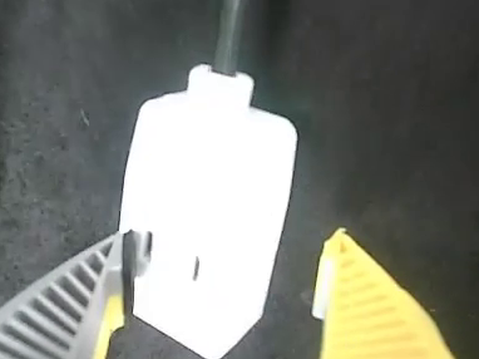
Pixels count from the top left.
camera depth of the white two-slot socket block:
107 millimeters
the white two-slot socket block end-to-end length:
53 millimeters
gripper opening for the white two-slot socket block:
32 millimeters
